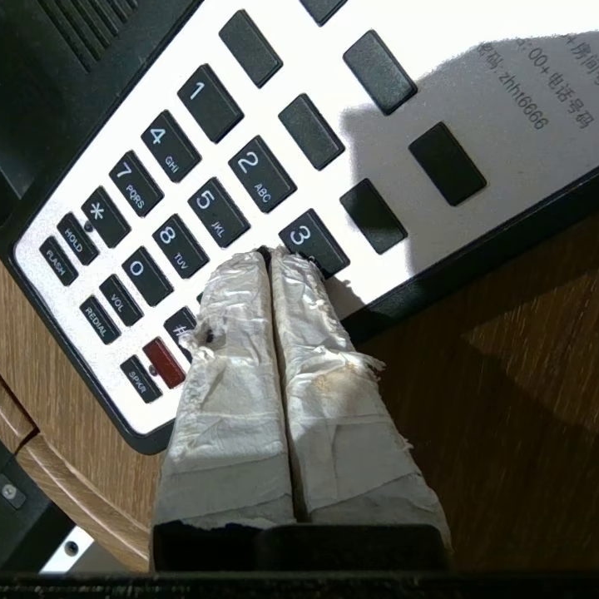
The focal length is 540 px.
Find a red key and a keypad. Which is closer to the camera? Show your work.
Red key: pixel (160, 358), depth ≈ 15.7 cm
Keypad: pixel (268, 184), depth ≈ 11.8 cm
Compare the depths: 11.8 < 15.7
Closer: keypad
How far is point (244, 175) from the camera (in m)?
0.120
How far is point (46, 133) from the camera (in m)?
0.167
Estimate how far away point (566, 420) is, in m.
0.144
